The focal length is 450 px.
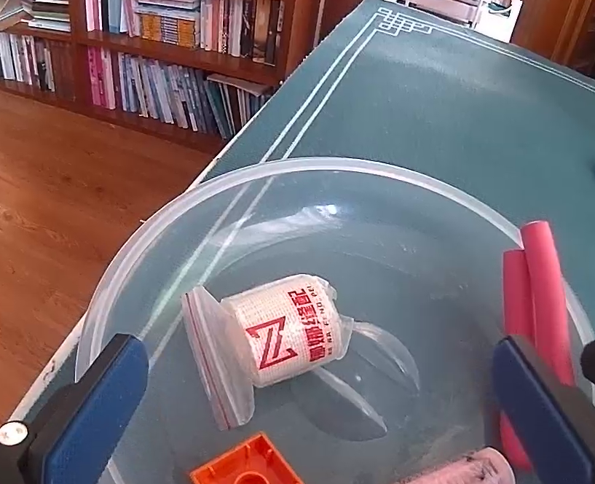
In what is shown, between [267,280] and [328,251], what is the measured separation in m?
0.038

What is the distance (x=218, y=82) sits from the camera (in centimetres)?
129.7

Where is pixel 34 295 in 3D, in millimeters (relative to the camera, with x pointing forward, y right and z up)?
(967, -652, -141)

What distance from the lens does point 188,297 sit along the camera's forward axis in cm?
17.3

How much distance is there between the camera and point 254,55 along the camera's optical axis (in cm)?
120.6

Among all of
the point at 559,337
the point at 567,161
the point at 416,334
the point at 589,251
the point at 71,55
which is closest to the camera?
the point at 559,337

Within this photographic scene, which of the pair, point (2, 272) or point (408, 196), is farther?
point (2, 272)

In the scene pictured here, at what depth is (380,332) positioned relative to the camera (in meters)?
0.205

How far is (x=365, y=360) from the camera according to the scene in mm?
195

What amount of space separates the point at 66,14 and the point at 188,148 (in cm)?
67.7

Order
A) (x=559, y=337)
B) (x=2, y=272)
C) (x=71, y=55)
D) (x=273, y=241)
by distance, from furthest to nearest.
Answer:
(x=71, y=55)
(x=2, y=272)
(x=273, y=241)
(x=559, y=337)

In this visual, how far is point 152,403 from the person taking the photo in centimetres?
16.9

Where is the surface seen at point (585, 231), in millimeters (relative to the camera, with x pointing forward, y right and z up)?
(274, 207, 5)

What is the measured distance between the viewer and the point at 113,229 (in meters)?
1.156

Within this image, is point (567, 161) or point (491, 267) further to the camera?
point (567, 161)

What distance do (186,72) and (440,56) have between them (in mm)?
1059

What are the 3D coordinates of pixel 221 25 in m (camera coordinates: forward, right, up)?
(1.175, -0.228, 0.621)

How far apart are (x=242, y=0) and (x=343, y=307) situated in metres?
1.143

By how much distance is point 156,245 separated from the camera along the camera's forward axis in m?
0.189

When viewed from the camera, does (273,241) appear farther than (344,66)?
No

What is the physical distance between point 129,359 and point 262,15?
3.948 ft

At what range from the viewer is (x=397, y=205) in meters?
0.238

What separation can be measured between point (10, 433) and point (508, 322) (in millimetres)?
191
